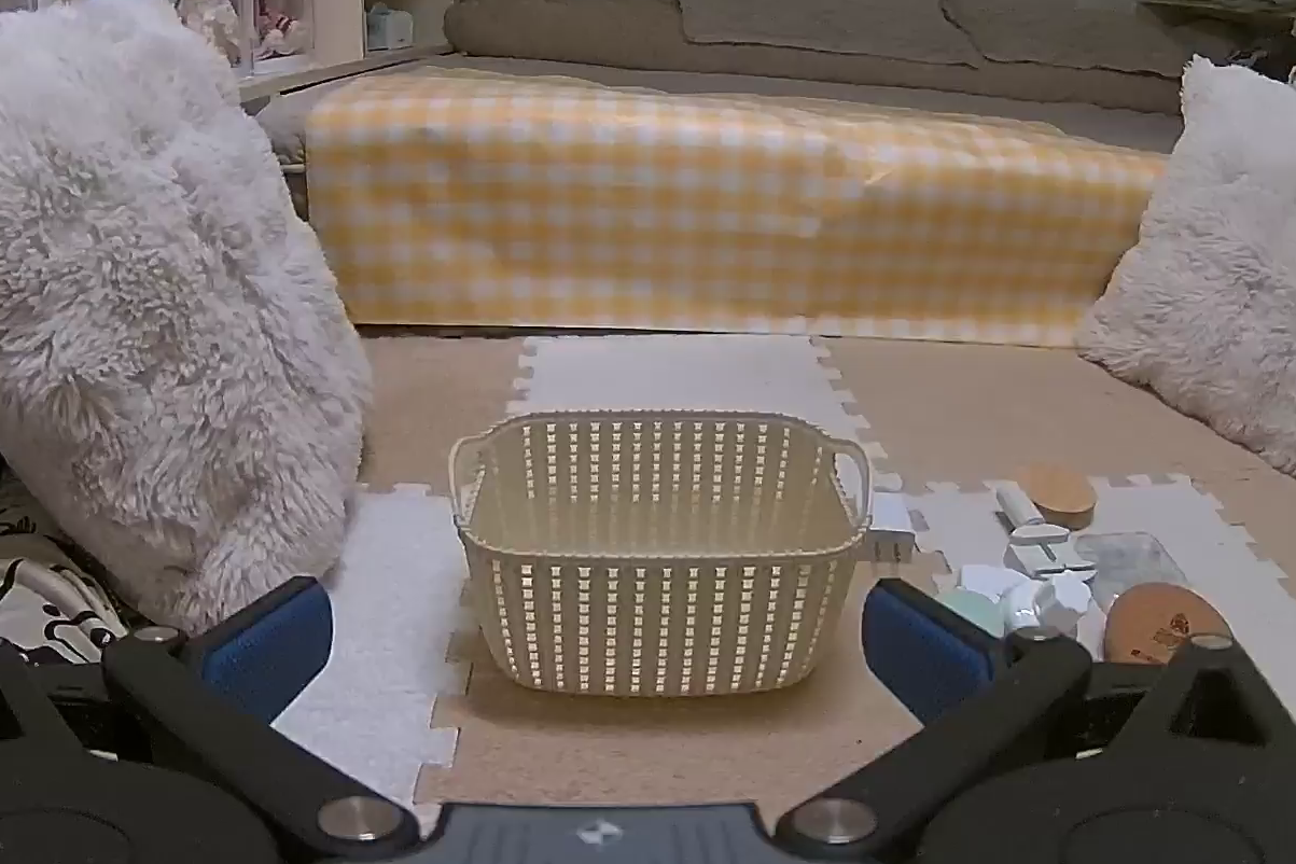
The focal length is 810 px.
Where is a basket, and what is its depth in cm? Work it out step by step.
Pixel: (721, 590)
Opposite edges: (468, 554), (856, 554)
Size in pixels = 856 - 468 = 388 px
True size ~ 17.0 cm
Depth = focal length * true size / size in pixels = 810 * 17.0 / 388 = 35.5 cm
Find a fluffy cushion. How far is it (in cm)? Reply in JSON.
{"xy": [63, 196], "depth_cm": 28.9}
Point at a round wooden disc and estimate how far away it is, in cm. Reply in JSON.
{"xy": [1152, 619], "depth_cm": 37.4}
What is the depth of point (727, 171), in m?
0.716
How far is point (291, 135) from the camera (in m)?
0.728
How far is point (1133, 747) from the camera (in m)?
0.062
